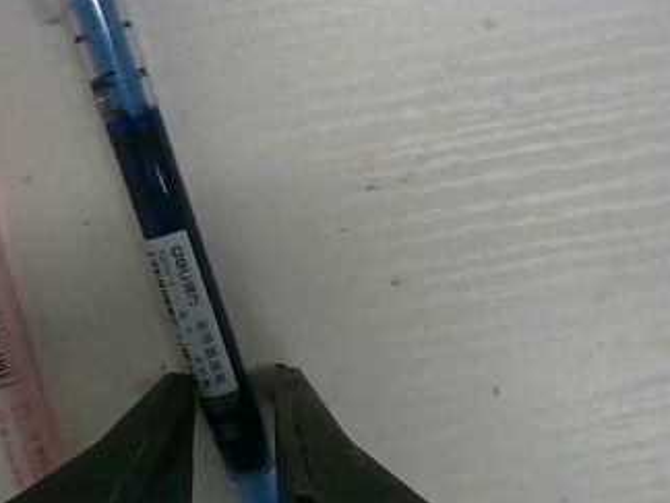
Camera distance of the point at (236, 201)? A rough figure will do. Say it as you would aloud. fourteen centimetres
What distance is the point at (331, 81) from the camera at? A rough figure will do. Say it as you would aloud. fourteen centimetres
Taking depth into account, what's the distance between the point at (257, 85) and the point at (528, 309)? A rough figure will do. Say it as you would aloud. six centimetres
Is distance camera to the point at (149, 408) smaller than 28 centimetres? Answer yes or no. yes
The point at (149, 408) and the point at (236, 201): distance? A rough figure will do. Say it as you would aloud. four centimetres
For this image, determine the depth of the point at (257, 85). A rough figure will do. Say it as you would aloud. fourteen centimetres
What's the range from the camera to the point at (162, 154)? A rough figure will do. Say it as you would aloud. fourteen centimetres
